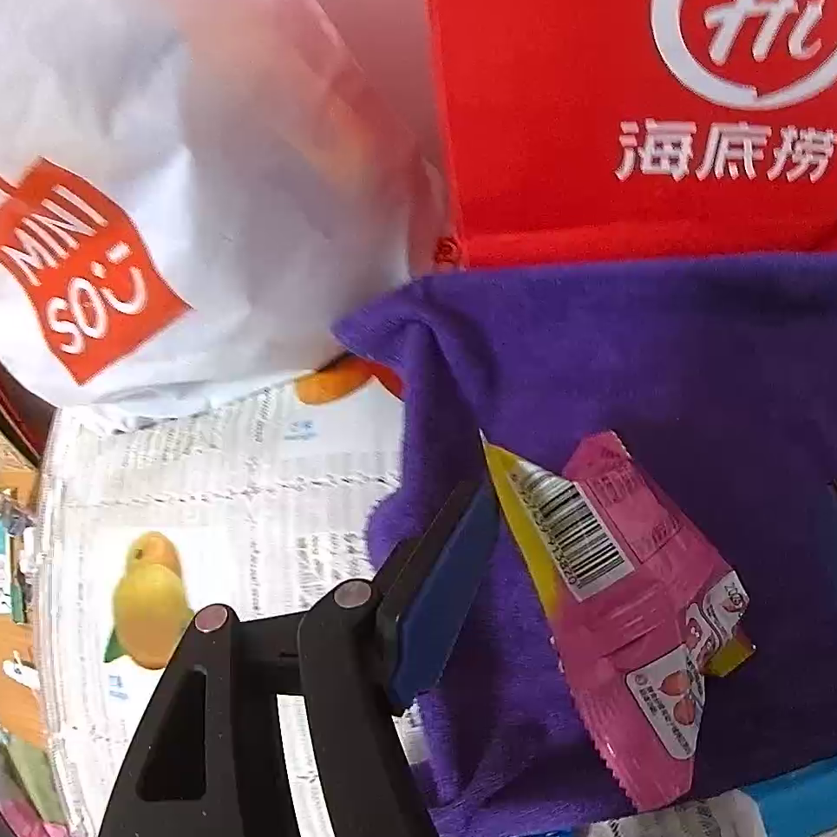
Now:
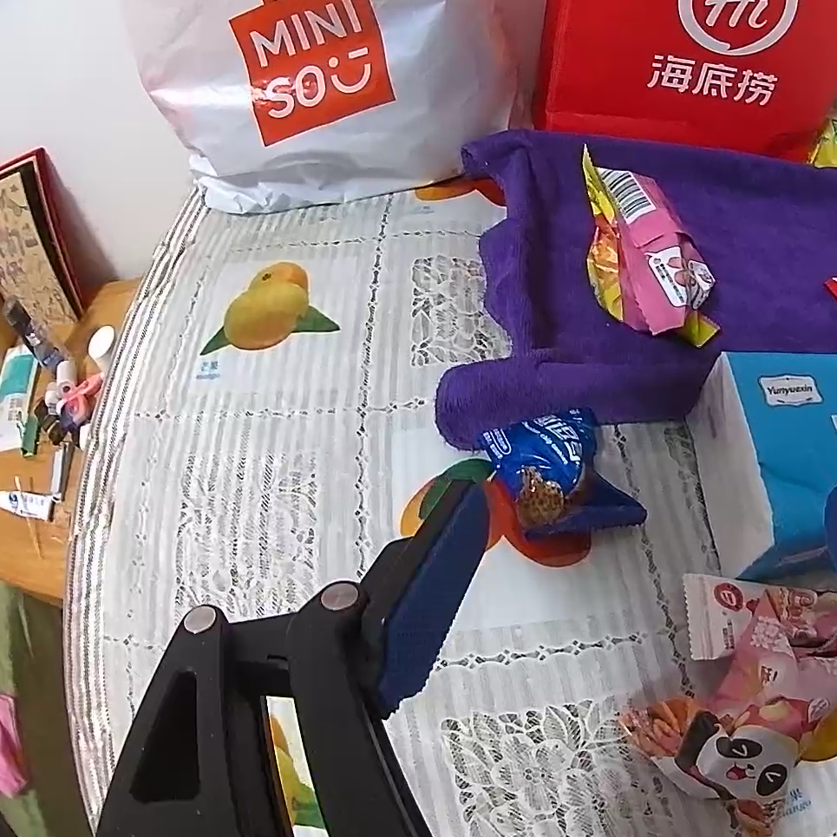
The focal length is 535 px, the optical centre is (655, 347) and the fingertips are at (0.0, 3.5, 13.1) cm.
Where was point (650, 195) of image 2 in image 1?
[620, 535]
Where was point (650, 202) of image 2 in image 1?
[623, 555]
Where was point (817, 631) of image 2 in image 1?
out of view
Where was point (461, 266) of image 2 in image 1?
[358, 549]
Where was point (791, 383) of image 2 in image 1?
out of view
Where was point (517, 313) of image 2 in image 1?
[428, 727]
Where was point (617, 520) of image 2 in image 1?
out of view
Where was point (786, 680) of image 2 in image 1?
out of view
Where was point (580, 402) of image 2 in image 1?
[549, 828]
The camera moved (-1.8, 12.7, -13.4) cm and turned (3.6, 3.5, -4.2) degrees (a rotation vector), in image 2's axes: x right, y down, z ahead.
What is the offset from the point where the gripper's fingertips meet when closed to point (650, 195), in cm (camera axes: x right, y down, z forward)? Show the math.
In image 1: (620, 535)
Lens distortion: small
Without the rotation = (620, 535) rotated by (-3.6, -3.5, 4.2) degrees = (570, 571)
Parallax in y = 571 - 195 = 376 px
Pixels from centre = 571 - 347 = 224 px
Depth = (focal length * move down - pixels from centre * move ahead) / parallax = (535 * 12.7 - 224 * (-13.4)) / 376 = (6794.5 - (-3001.6)) / 376 = 9796.1 / 376 = 26.1 cm
Right of the camera ~ -0.3 cm
Down from the camera ~ -7.6 cm
Offset = (right, down, depth) - fingertips = (-0.3, -7.6, 26.1) - (0.0, 3.5, 13.1) = (-0.3, -11.1, 13.0) cm
Is that point where the fingertips would close? no
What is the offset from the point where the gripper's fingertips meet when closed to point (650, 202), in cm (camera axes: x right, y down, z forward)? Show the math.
In image 1: (623, 555)
Lens distortion: small
Without the rotation = (623, 555) rotated by (-3.6, -3.5, 4.2) degrees = (572, 592)
Parallax in y = 592 - 202 = 390 px
Pixels from centre = 592 - 347 = 245 px
Depth = (focal length * move down - pixels from centre * move ahead) / parallax = (535 * 12.7 - 245 * (-13.4)) / 390 = (6794.5 - (-3283)) / 390 = 10077.5 / 390 = 25.8 cm
Right of the camera ~ -0.2 cm
Down from the camera ~ -7.2 cm
Offset = (right, down, depth) - fingertips = (-0.2, -7.2, 25.8) - (0.0, 3.5, 13.1) = (-0.2, -10.7, 12.7) cm
Is that point where the fingertips would close? no
